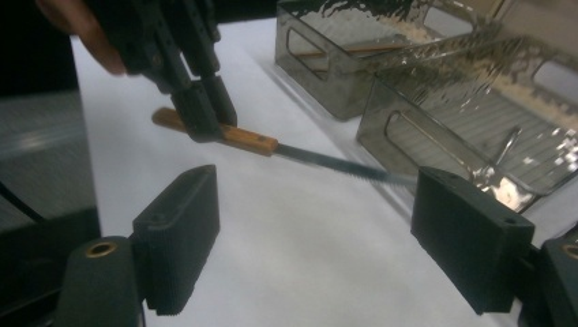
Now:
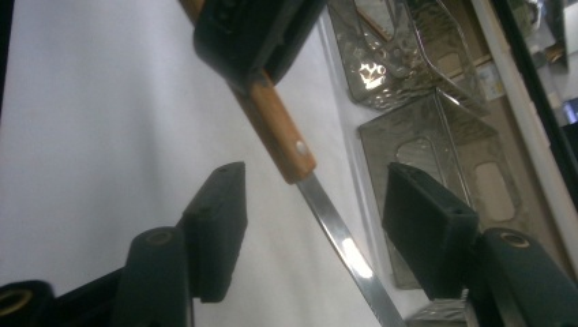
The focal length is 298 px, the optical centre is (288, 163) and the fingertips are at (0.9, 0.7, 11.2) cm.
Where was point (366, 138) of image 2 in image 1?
[366, 141]
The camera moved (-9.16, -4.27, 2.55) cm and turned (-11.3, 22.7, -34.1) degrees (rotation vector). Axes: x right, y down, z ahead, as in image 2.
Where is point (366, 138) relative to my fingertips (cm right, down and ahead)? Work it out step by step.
Same point in image 1: (366, 141)
Lens distortion: small
Corrected for the turn = (366, 141) rotated by (11.3, -22.7, 34.1) degrees = (269, 98)
Shift in x = 269 − 366 = -97 px
Pixels from centre = 269 − 288 = -19 px
Depth = (focal length × move right − pixels from centre × move ahead) / shift = (298 × (-9.16) − (-19) × 2.55) / (-97) = (-2729.68 − (-48.45)) / (-97) = -2681.23 / (-97) = 27.6 cm
Right of the camera = (x − centre x) × depth / focal length = (366 − 288) × 27.6 / 298 = 7.2 cm
Down from the camera = (y − centre y) × depth / focal length = (138 − 163) × 27.6 / 298 = -2.3 cm
Offset = (right, down, depth) − fingertips = (7.2, -2.3, 27.6) − (0.9, 0.7, 11.2) = (6.3, -3.0, 16.4) cm
Between the fingers? no
